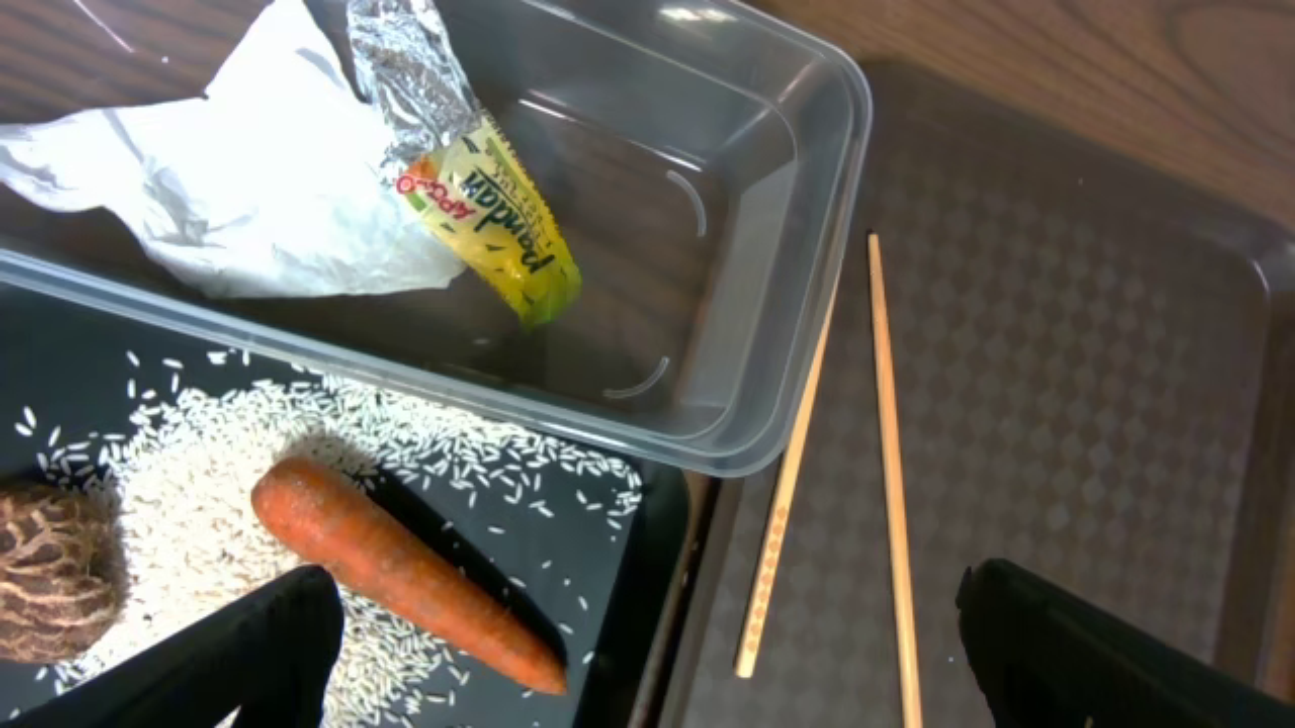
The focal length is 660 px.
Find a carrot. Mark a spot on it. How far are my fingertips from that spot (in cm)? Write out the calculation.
Where the fingertips would meet: pixel (646, 598), depth ≈ 9.5 cm
Carrot: pixel (338, 532), depth ≈ 22.1 cm
Ahead = object depth - fingertip depth = 22.1 - 9.5 = 12.6 cm
Right of the fingertips ≈ -10.5 cm
Down from the fingertips ≈ 2.3 cm
Straight-line distance = √(ahead² + right² + down²) = √(12.6² + (-10.5)² + 2.3²) = 16.6 cm
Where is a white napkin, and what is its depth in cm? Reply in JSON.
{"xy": [231, 172], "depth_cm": 23.1}
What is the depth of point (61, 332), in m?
0.229
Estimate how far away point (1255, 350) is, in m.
0.349
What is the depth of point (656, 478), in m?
0.276
